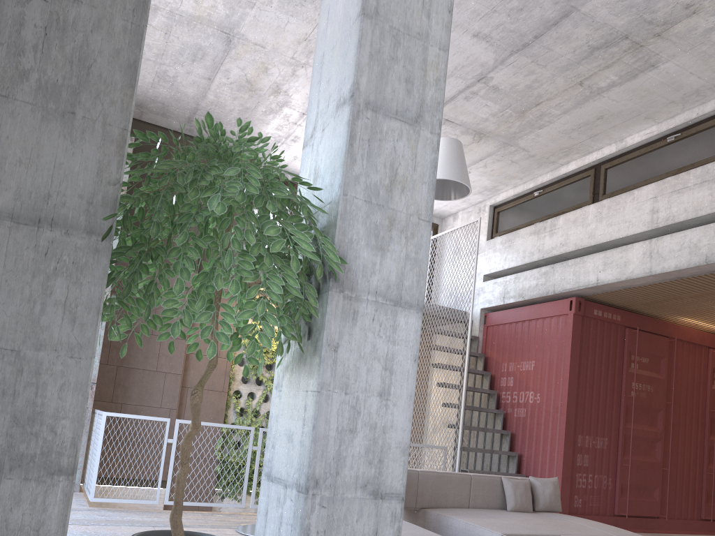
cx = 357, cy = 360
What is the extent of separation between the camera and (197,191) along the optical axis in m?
1.91

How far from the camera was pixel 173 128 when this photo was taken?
8847mm

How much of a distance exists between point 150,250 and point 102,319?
11.2 inches

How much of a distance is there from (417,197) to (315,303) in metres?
0.62

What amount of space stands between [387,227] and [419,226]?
0.47 feet

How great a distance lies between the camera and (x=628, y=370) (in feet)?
28.4

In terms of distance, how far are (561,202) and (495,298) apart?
1715 mm

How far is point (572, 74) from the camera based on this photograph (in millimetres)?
6562

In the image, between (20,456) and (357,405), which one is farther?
(357,405)

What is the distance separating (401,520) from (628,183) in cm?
694

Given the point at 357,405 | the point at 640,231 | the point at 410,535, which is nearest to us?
the point at 357,405

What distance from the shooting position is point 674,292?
7720 millimetres

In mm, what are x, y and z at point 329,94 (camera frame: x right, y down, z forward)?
(-113, -1092, 2517)

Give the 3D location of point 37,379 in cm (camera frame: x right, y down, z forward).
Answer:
(-93, 6, 177)

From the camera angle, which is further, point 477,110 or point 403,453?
point 477,110

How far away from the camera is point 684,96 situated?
6.74 meters

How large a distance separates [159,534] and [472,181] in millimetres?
8450

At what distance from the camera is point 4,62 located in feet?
5.83

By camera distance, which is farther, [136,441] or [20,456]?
[136,441]

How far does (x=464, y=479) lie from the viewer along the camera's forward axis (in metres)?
6.00

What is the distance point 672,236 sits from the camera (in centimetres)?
694

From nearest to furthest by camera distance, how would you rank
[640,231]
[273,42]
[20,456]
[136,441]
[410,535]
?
[20,456] < [410,535] < [273,42] < [640,231] < [136,441]

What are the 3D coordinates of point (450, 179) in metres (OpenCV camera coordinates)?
(0.69, -1.35, 4.58)
